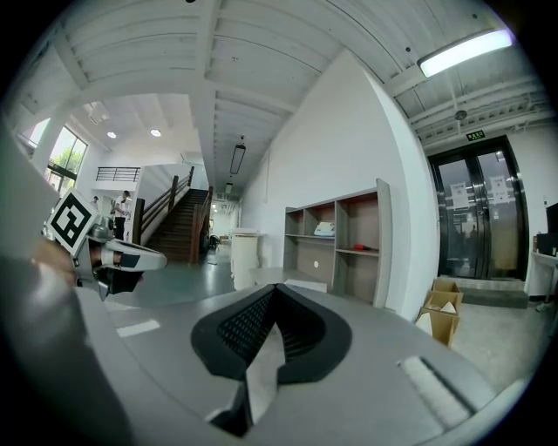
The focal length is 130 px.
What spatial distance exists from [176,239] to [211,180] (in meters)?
2.11

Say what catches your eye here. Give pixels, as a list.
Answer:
- folder (302, 285)

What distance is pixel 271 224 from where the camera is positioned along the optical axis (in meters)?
1.94

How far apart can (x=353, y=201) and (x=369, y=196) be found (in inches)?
4.60

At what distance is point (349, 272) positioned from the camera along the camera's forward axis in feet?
2.29

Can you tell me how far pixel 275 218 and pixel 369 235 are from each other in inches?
50.95

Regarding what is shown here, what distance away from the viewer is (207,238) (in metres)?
3.92

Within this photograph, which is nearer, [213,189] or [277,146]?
[277,146]

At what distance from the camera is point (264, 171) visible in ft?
8.27

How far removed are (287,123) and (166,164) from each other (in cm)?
395.8

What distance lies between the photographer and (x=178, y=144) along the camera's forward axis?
10.780 feet

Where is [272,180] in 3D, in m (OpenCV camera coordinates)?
(-0.093, -0.640, 2.045)

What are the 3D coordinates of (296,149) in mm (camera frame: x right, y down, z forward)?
(204, -830, 1412)

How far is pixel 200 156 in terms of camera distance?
165.63 inches

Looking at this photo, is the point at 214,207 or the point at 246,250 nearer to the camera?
the point at 246,250

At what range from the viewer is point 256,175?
121.44 inches

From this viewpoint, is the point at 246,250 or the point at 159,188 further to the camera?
the point at 159,188

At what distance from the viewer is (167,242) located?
9.084ft
